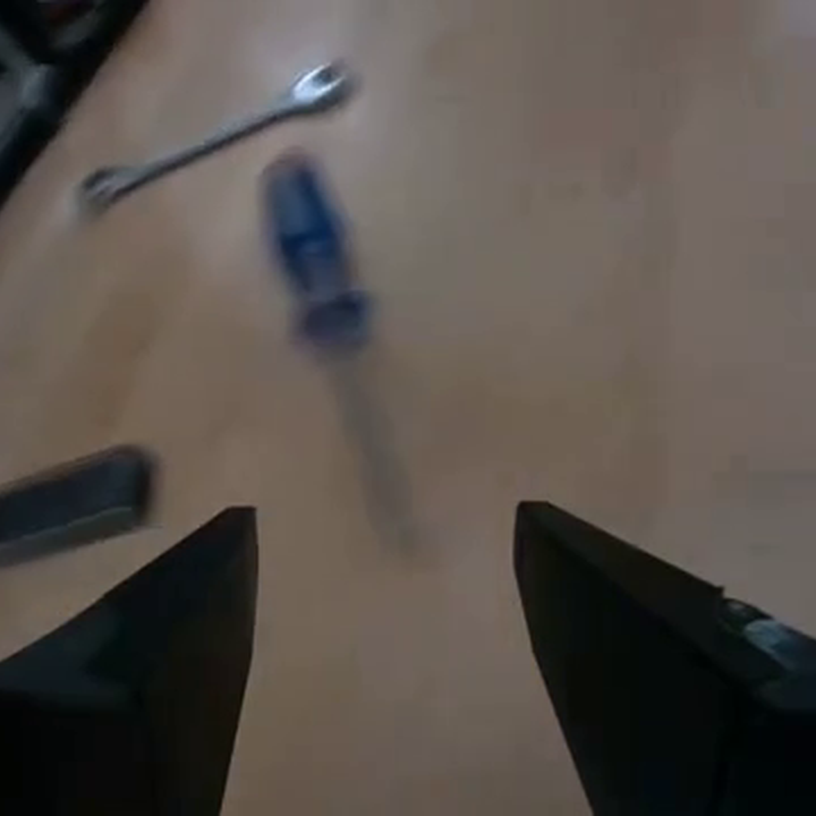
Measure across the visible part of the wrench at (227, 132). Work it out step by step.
Real span ≈ 14.9 cm
Edge pixels: (83, 200), (349, 75)
Span in pixels = √((349 - 83)² + (200 - 75)²) = 294 px
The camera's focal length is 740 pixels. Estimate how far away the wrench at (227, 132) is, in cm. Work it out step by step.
Distance = focal length · real span / span in pixels = 740 · 14.9 / 294 = 37.5 cm
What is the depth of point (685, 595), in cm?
7.6
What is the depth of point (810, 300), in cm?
18.2
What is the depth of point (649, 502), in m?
0.171
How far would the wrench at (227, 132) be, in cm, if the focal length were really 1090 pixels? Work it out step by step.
Distance = focal length · real span / span in pixels = 1090 · 14.9 / 294 = 55.2 cm
